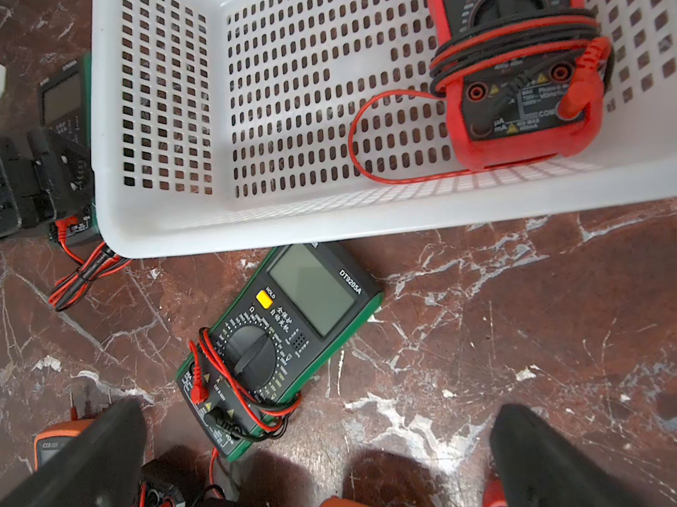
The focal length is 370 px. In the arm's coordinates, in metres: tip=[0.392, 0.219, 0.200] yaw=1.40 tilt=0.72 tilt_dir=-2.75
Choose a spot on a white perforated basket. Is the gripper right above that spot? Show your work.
White perforated basket: at (164, 91)
Spot straight below the gripper: (429, 316)
Gap right in the image ≈ -0.200 m
Gap up in the image ≈ 0.167 m
Image right, in the arm's axes = (cos(yaw), sin(yaw)) = (cos(1.40), sin(1.40)) = (0.170, 0.985)
Image up, in the arm's axes = (-sin(yaw), cos(yaw)) = (-0.985, 0.170)
Move = gap right * image right + gap up * image up = -0.200 * (0.170, 0.985) + 0.167 * (-0.985, 0.170) = (-0.198, -0.169) m
New position = tip + move = (0.392, 0.219) + (-0.198, -0.169) = (0.194, 0.050) m
Distance to move = sqrt((-0.198)^2 + (-0.169)^2) = 0.260 m
Lined up (within 0.02 m)? 0.260 >= 0.02, so no
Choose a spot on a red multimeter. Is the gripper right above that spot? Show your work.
Red multimeter: at (508, 23)
Spot straight below the gripper: (429, 316)
Gap right in the image ≈ 0.057 m
Gap up in the image ≈ 0.153 m
Image right, in the arm's axes = (cos(yaw), sin(yaw)) = (cos(1.40), sin(1.40)) = (0.170, 0.985)
Image up, in the arm's axes = (-sin(yaw), cos(yaw)) = (-0.985, 0.170)
Move = gap right * image right + gap up * image up = 0.057 * (0.170, 0.985) + 0.153 * (-0.985, 0.170) = (-0.141, 0.082) m
New position = tip + move = (0.392, 0.219) + (-0.141, 0.082) = (0.251, 0.301) m
Distance to move = sqrt((-0.141)^2 + 0.082^2) = 0.163 m
Lined up (within 0.02 m)? 0.163 >= 0.02, so no
